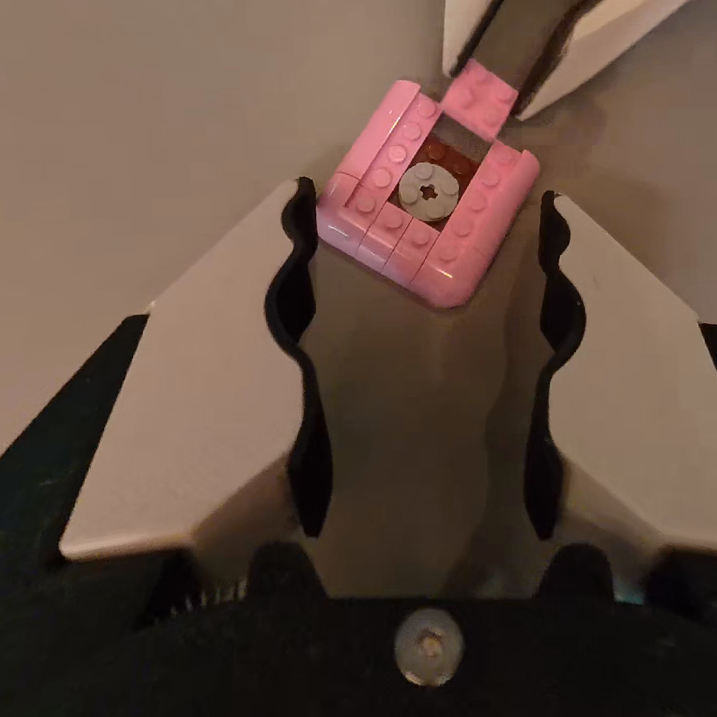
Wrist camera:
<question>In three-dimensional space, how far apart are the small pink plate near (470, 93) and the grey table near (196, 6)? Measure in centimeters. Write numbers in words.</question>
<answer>Eight centimetres.</answer>
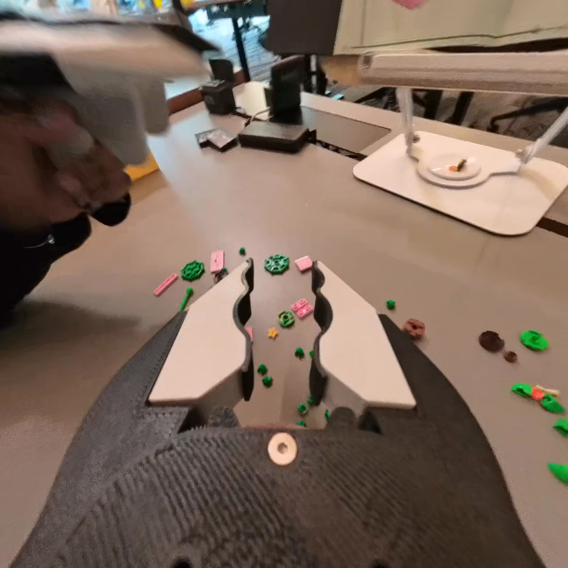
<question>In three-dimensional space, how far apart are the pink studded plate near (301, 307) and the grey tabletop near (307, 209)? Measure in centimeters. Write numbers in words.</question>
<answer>Sixteen centimetres.</answer>
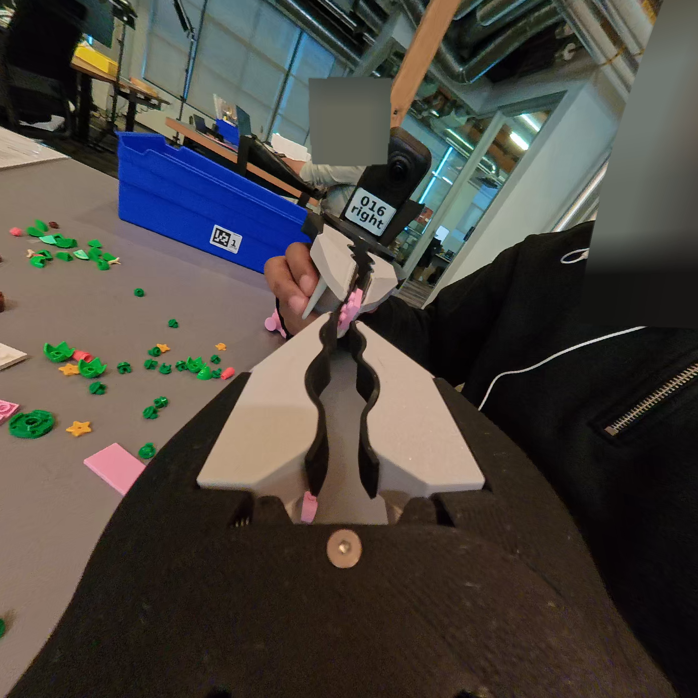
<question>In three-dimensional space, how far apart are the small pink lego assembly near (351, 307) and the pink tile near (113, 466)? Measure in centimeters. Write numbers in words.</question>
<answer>Fifteen centimetres.</answer>
